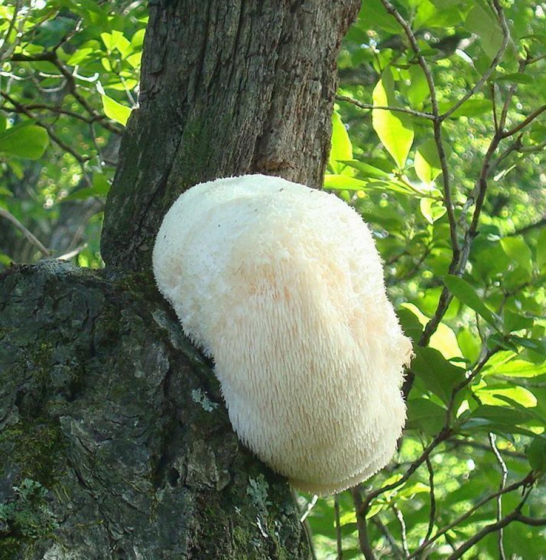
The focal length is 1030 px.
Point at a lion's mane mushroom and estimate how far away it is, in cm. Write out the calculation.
Pixel: (289, 323)
Edge pixels: (218, 179), (364, 478)
Size in pixels = √((364 - 218)² + (478 - 179)²) = 333 px
Real size ≈ 22.5 cm
Distance = focal length × real size / size in pixels = 1030 × 22.5 / 333 = 69.6 cm
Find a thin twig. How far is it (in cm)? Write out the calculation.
Pixel: (384, 108)
Edge pixels: (335, 98), (434, 116)
Size in pixels = √((434 - 335)² + (116 - 98)²) = 101 px
Real size ≈ 9.2 cm
Distance = focal length × real size / size in pixels = 1030 × 9.2 / 101 = 93.8 cm
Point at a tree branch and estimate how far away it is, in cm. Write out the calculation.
Pixel: (475, 508)
Edge pixels: (409, 556), (533, 473)
Size in pixels = √((533 - 409)² + (556 - 473)²) = 149 px
Real size ≈ 13.0 cm
Distance = focal length × real size / size in pixels = 1030 × 13.0 / 149 = 89.9 cm
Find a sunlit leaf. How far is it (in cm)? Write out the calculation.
Pixel: (391, 122)
Edge pixels: (381, 74), (402, 167)
Size in pixels = √((402 - 381)² + (167 - 74)²) = 95 px
Real size ≈ 9.2 cm
Distance = focal length × real size / size in pixels = 1030 × 9.2 / 95 = 99.7 cm
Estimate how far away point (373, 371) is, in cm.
69.6
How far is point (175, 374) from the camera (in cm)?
72.0
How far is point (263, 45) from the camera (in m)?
0.862
